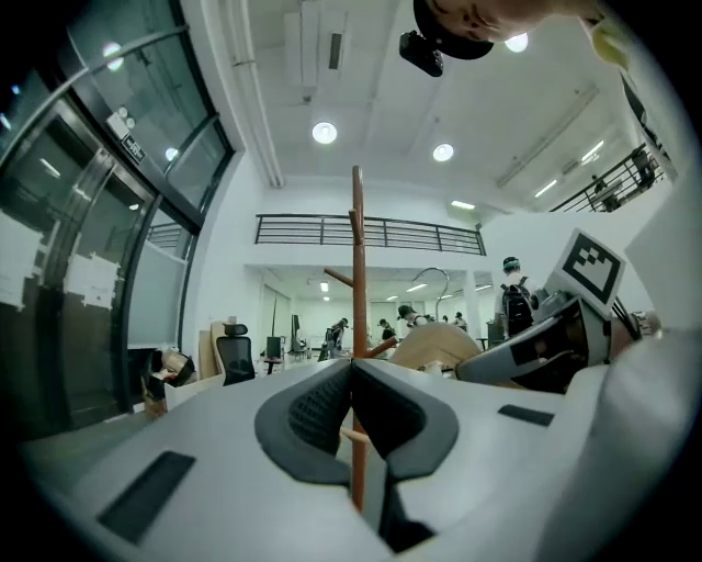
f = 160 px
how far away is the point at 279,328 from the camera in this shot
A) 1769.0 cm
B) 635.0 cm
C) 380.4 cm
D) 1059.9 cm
B) 635.0 cm
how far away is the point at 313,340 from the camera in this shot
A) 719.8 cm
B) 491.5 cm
A) 719.8 cm
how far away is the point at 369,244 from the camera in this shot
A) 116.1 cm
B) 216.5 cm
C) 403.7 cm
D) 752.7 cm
C) 403.7 cm
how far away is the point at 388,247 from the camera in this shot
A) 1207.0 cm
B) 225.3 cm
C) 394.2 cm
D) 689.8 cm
C) 394.2 cm
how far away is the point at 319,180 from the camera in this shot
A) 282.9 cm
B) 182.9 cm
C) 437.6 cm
C) 437.6 cm
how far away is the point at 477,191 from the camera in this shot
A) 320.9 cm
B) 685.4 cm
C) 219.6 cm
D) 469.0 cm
D) 469.0 cm
